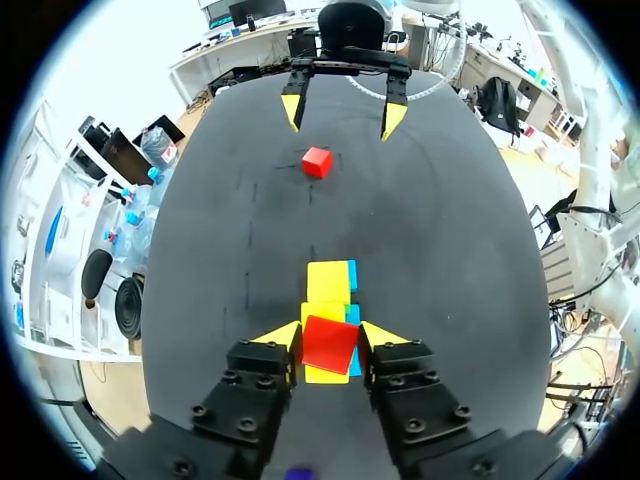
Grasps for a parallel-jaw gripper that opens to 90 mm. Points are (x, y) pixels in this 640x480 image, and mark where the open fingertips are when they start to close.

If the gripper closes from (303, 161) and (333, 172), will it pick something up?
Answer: Yes

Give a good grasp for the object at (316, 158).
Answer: [[295, 174], [339, 159]]

